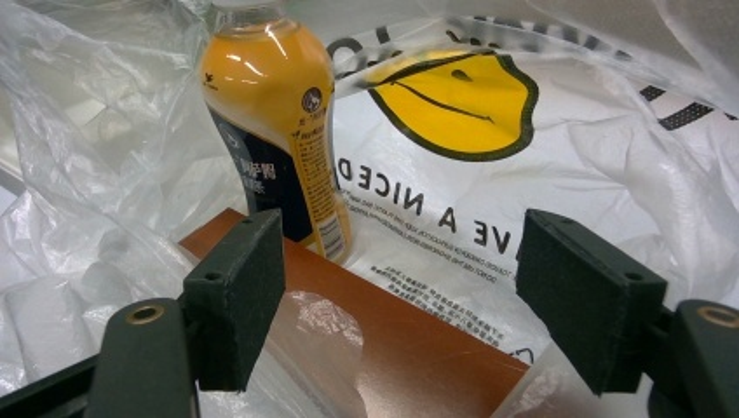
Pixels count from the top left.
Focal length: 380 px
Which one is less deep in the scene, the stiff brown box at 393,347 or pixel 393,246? The stiff brown box at 393,347
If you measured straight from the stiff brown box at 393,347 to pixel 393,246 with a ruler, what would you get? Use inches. 4.1 inches
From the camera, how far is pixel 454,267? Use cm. 22.3 centimeters
